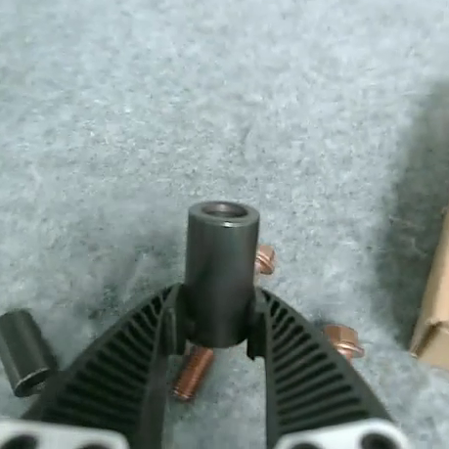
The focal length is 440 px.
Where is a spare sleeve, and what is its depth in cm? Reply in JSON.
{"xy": [22, 351], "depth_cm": 18.6}
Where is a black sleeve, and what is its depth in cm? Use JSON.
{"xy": [221, 244], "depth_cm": 11.3}
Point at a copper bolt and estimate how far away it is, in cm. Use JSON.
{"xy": [194, 372], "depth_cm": 17.9}
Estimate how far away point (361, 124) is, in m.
0.251
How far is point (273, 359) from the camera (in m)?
0.098
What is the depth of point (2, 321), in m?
0.195
